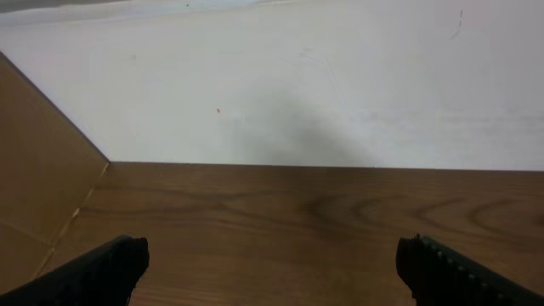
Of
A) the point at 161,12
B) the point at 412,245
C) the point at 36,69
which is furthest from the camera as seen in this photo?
the point at 36,69

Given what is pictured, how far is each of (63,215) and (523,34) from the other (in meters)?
0.863

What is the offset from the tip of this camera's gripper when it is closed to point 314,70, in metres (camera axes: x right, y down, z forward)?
(0.064, -0.161, 0.332)

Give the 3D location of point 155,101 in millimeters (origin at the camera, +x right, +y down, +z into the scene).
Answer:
(-226, -99, 527)

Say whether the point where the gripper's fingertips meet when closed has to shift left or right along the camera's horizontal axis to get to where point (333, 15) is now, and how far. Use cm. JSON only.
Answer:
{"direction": "right", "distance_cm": 7.9}

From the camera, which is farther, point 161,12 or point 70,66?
point 70,66

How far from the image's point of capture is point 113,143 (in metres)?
0.653

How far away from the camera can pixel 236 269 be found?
49.9cm

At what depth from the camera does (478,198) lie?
0.515m

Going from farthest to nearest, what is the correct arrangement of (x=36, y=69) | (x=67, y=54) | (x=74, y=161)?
(x=74, y=161) → (x=36, y=69) → (x=67, y=54)

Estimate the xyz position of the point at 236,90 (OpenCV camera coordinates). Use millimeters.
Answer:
(-65, -109, 479)

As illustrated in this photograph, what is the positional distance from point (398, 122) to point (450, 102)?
84 millimetres

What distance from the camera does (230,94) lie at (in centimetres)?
48.8

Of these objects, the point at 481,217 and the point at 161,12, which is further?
the point at 481,217

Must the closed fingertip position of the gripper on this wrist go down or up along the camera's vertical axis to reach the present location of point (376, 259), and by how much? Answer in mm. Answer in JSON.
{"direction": "down", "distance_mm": 150}

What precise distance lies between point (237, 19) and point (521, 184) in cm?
59.2

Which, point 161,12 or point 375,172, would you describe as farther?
point 375,172

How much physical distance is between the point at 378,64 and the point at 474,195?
33.2 centimetres

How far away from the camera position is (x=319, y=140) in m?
0.550

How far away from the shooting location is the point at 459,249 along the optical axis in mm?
465

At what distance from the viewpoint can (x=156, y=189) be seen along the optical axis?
2.104 feet

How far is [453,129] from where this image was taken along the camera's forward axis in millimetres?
478

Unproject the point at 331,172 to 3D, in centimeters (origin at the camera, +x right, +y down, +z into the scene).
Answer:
(12.5, 4.3, 60.0)

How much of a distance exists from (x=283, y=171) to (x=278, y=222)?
0.402 ft

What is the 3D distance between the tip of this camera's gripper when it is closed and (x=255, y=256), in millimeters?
444

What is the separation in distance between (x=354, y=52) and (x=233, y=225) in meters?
0.386

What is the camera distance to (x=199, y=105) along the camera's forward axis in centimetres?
51.9
